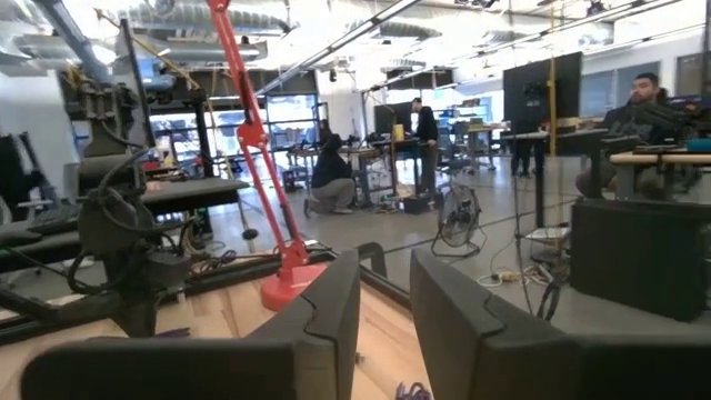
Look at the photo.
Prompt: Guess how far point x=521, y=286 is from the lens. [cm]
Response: That's 248.1 centimetres.

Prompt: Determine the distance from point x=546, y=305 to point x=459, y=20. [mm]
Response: Somewhere around 4525 millimetres.

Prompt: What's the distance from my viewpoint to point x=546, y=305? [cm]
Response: Roughly 203.5 centimetres from the viewpoint.

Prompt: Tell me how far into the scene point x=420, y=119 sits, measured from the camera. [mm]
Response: Roughly 4855 millimetres.

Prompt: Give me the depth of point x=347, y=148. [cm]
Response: Roughly 508.8 centimetres.

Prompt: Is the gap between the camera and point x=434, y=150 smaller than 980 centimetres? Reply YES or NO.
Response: YES

